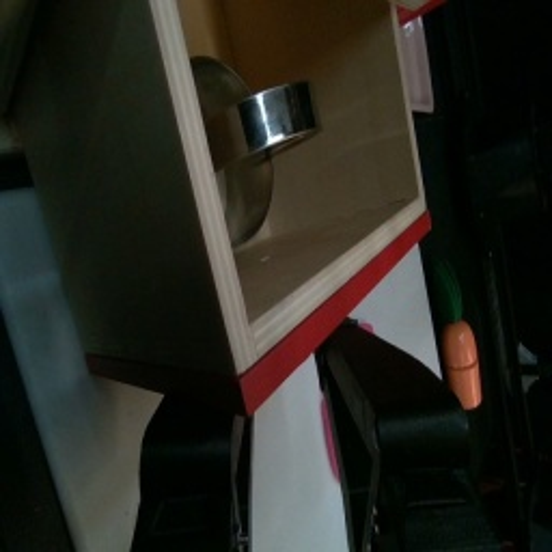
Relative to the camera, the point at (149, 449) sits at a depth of 7 centimeters.
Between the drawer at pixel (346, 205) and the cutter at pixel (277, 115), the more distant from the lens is the drawer.
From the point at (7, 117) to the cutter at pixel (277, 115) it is 11 centimeters.
